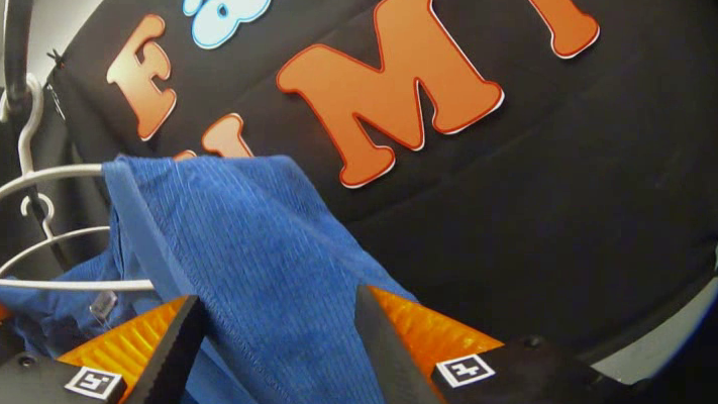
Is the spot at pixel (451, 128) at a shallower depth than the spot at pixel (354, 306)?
no

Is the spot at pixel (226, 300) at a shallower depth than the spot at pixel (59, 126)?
yes

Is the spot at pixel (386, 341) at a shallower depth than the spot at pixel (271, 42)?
yes

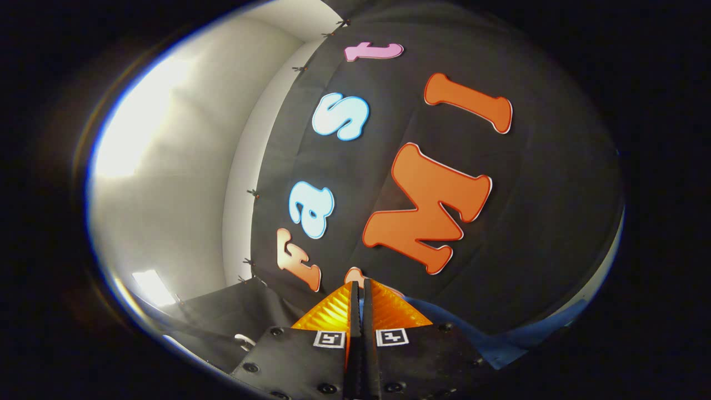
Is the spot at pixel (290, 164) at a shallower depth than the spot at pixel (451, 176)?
no

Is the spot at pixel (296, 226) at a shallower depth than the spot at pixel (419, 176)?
no

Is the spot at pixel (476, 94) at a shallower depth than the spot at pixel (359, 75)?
yes

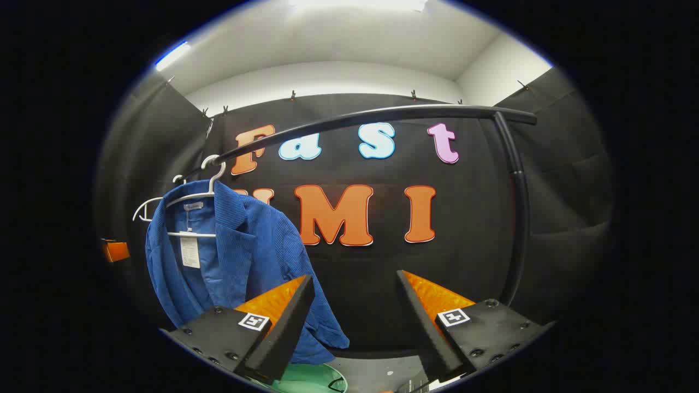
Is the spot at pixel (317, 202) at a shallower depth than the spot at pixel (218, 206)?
no

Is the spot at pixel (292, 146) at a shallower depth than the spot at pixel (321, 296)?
no

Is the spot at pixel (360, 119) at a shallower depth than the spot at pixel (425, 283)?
no

